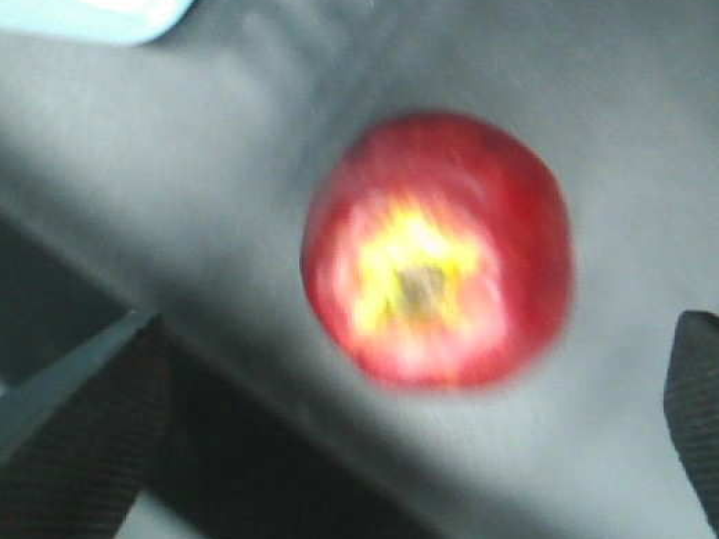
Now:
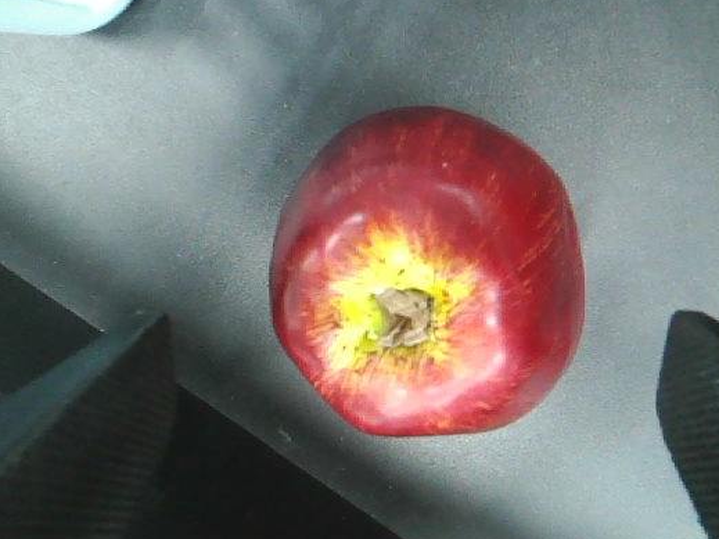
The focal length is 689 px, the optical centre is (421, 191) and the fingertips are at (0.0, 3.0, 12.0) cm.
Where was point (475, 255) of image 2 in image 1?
[482, 235]
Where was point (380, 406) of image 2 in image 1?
[397, 362]
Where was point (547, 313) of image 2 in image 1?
[543, 291]
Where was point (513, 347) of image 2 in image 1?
[513, 315]
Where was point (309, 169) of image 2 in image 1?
[337, 163]
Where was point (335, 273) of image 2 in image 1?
[362, 248]
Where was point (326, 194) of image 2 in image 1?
[355, 181]
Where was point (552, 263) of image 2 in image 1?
[548, 248]
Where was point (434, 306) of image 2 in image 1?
[446, 278]
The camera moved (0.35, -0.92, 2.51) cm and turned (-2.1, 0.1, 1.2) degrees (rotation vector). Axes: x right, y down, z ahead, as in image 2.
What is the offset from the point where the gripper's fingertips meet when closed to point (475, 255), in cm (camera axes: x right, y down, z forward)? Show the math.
Same point in image 1: (482, 235)
Lens distortion: small
Without the rotation = (482, 235) rotated by (2.1, -0.1, -1.2) degrees = (481, 208)
Parallax in y = 208 - 255 = -47 px
Pixels from centre = 208 - 191 = 17 px
Depth = (focal length · move down - pixels from centre · move ahead) / parallax = (689 · (-0.92) - 17 · 2.51) / (-47) = (-633.88 - 42.67) / (-47) = -676.55 / (-47) = 14.4 cm
Right of the camera = (x - centre x) · depth / focal length = (475 - 421) · 14.4 / 689 = 1.1 cm
Down from the camera = (y - centre y) · depth / focal length = (255 - 191) · 14.4 / 689 = 1.3 cm
From the fingertips = (right, down, depth) - fingertips = (1.1, 1.3, 14.4) - (0.0, 3.0, 12.0) = (1.1, -1.7, 2.4) cm
Is that point where the fingertips would close? no
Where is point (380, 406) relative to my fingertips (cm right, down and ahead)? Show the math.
Same point in image 1: (397, 362)
Lens distortion: small
Without the rotation = (397, 362) rotated by (2.1, -0.1, -1.2) degrees = (399, 336)
Parallax in y = 336 - 406 = -70 px
Pixels from centre = 336 - 191 = 145 px
Depth = (focal length · move down - pixels from centre · move ahead) / parallax = (689 · (-0.92) - 145 · 2.51) / (-70) = (-633.88 - 363.95) / (-70) = -997.83 / (-70) = 14.3 cm
Right of the camera = (x - centre x) · depth / focal length = (380 - 421) · 14.3 / 689 = -0.9 cm
Down from the camera = (y - centre y) · depth / focal length = (406 - 191) · 14.3 / 689 = 4.5 cm
From the fingertips = (right, down, depth) - fingertips = (-0.9, 4.5, 14.3) - (0.0, 3.0, 12.0) = (-0.9, 1.5, 2.3) cm
Is that point where the fingertips would close? no
